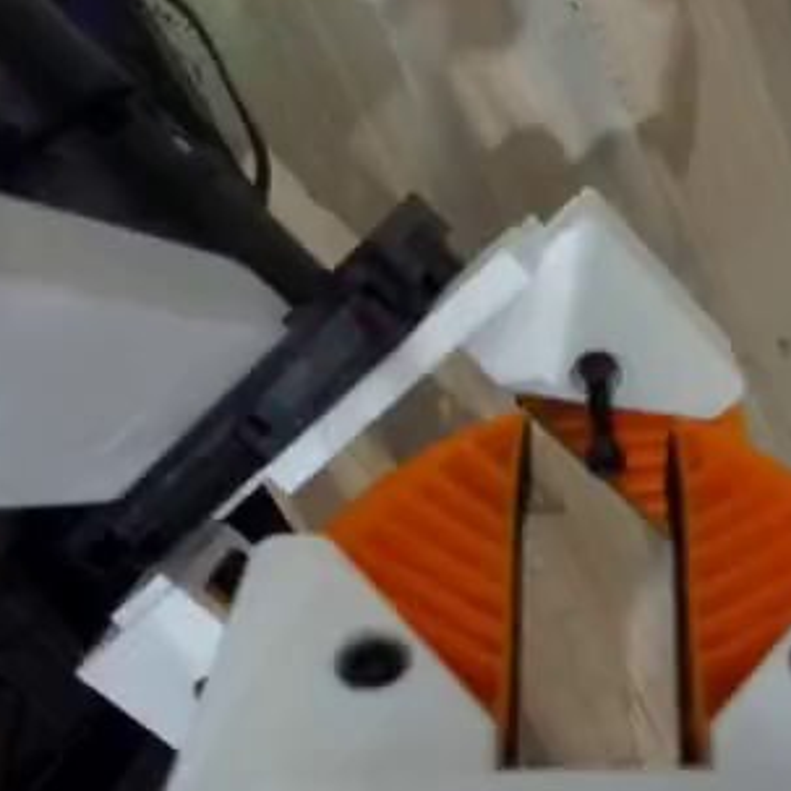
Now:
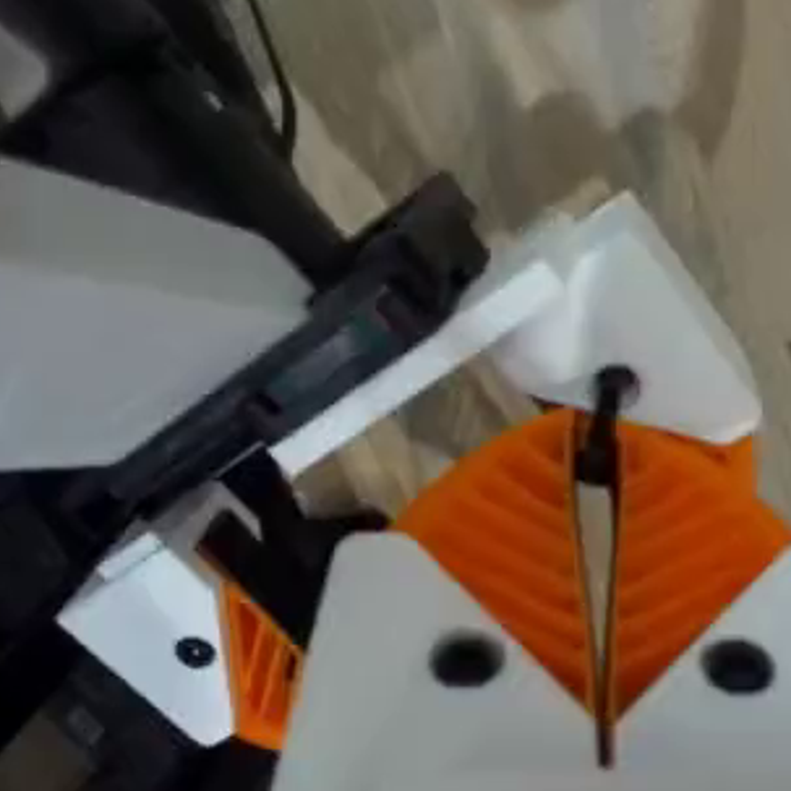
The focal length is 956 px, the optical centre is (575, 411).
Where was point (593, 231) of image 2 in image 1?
[559, 226]
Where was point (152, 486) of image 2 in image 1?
[154, 522]
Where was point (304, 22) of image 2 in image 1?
[273, 89]
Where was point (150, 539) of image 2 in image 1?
[160, 581]
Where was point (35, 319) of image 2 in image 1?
[21, 331]
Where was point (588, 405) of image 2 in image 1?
[576, 398]
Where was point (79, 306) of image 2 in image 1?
[63, 317]
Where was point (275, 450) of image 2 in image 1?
[268, 470]
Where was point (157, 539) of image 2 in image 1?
[168, 580]
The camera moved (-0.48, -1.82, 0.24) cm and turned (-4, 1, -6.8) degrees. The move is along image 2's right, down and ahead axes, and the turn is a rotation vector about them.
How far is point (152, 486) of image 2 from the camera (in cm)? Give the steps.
Match in image 1: (154, 522)
Lens distortion: small
Without the rotation = (154, 522) rotated by (4, -1, 6.8) degrees = (129, 404)
Parallax in y = 404 − 486 = -82 px
Pixels from centre = 404 − 411 = -7 px
Depth = (focal length × move down − pixels from centre × move ahead) / parallax = (956 × (-1.82) − (-7) × 0.24) / (-82) = (-1739.92 − (-1.68)) / (-82) = -1738.24 / (-82) = 21.2 cm
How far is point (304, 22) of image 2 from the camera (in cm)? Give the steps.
Match in image 1: (273, 89)
Lens distortion: small
Without the rotation = (273, 89) rotated by (4, -1, 6.8) degrees = (292, -25)
Parallax in y = -25 − 22 = -47 px
Pixels from centre = -25 − 411 = -436 px
Depth = (focal length × move down − pixels from centre × move ahead) / parallax = (956 × (-1.82) − (-436) × 0.24) / (-47) = (-1739.92 − (-104.64)) / (-47) = -1635.28 / (-47) = 34.8 cm
